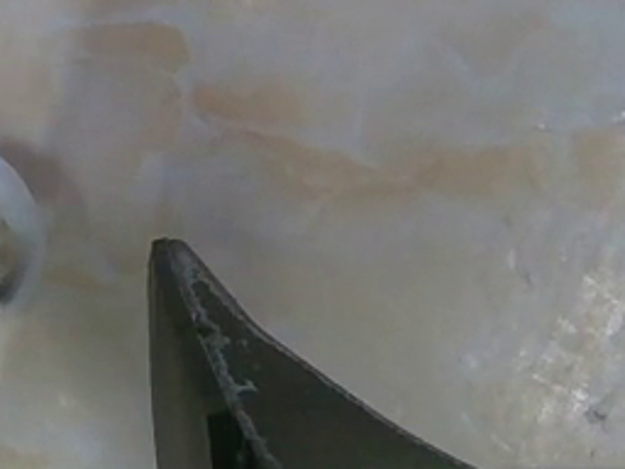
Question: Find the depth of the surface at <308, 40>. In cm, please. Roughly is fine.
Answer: 15 centimetres

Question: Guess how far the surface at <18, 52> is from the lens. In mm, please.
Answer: 149 millimetres

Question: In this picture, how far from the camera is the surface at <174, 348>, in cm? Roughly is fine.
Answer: 11 centimetres

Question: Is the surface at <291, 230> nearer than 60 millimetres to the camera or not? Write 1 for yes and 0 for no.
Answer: 0

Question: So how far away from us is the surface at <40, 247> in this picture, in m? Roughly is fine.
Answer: 0.16 metres

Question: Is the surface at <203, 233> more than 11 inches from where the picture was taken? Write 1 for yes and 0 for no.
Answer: 0

